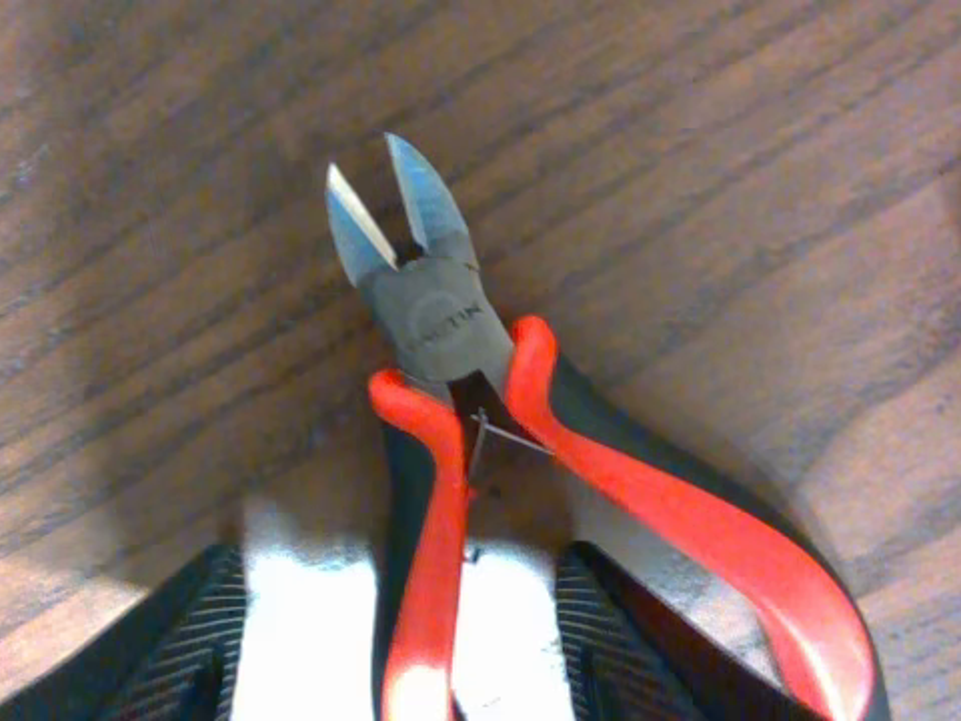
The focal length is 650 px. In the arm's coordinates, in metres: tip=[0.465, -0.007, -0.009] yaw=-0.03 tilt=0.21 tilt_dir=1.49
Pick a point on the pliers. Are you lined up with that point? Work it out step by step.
Pliers: at (481, 373)
Spot straight below the gripper: (397, 596)
Error right in the picture ≈ 0.011 m
Error up in the picture ≈ 0.033 m
Picture right, in the arm's axes = (cos(yaw), sin(yaw)) = (cos(-0.03), sin(-0.03)) = (1.000, -0.030)
Picture up, in the arm's axes = (-sin(yaw), cos(yaw)) = (0.030, 1.000)
Move = error right · picture right + error up · picture up = 0.011 · (1.000, -0.030) + 0.033 · (0.030, 1.000) = (0.012, 0.033) m
Goal = tip + move = (0.465, -0.007) + (0.012, 0.033) = (0.477, 0.026) m
Length of the move = √(0.012² + 0.033²) = 0.035 m
Lined up (within 0.02 m)? 0.035 ≥ 0.02, so no
